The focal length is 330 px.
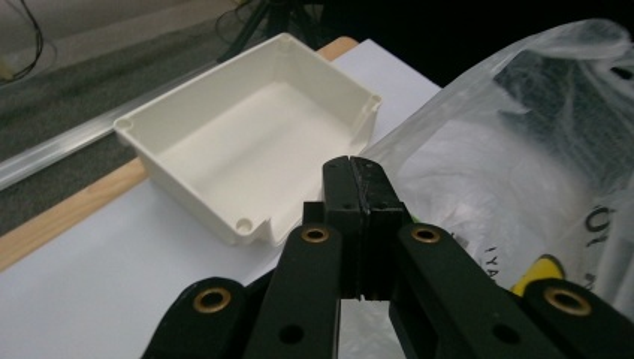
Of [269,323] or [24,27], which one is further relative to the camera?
[24,27]

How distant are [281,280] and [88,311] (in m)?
0.35

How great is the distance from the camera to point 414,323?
2.84 inches

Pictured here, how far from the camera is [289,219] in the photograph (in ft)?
1.36

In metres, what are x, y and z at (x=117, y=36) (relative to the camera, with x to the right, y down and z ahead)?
(-0.920, -0.660, 1.483)

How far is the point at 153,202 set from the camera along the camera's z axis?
388 mm

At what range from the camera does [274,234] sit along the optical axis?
1.297 feet

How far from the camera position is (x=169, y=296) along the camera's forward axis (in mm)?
338

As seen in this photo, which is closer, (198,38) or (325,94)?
(325,94)

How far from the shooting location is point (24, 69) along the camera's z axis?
1.25m

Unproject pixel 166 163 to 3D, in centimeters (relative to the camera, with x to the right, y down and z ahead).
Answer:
(-19.6, -2.1, 42.3)

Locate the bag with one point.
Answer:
[524,150]

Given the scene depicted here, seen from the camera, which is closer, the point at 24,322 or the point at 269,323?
the point at 269,323

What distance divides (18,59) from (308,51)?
1.42 m

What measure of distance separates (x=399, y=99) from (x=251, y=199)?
1.163 feet

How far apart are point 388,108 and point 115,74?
128.9cm

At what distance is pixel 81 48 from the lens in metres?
1.39

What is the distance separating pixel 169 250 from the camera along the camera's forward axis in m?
0.36
